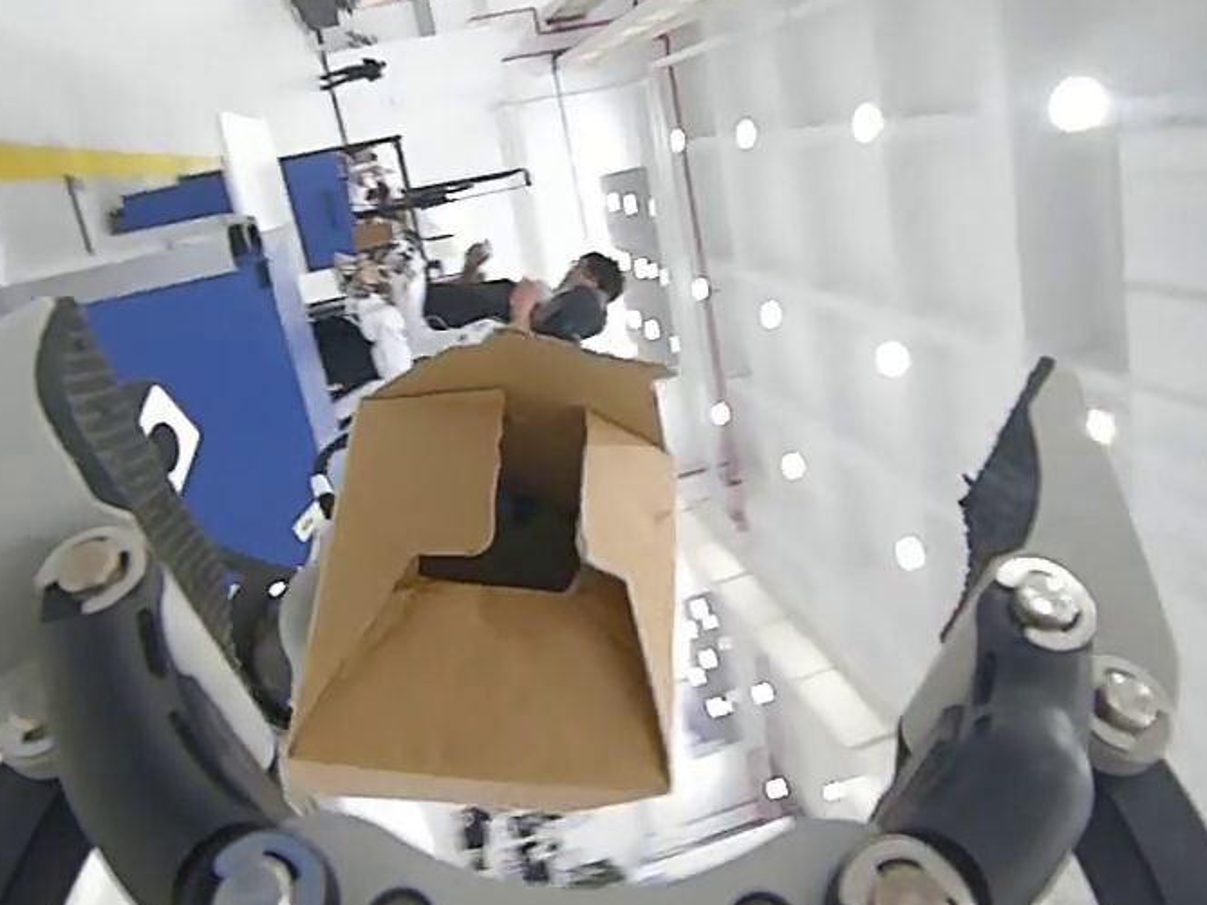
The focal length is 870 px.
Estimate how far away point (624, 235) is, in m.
7.24
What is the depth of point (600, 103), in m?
7.14
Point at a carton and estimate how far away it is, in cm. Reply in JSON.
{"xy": [479, 696], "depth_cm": 17.6}
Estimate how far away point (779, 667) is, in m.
6.82
